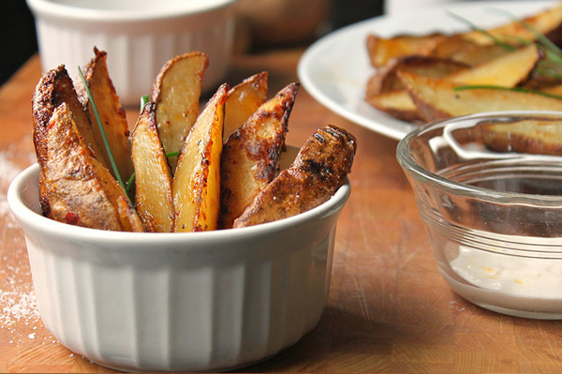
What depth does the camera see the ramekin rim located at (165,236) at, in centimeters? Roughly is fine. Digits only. 31
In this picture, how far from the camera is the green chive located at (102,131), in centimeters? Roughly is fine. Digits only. 35
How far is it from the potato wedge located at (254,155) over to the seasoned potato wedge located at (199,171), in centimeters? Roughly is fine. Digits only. 2
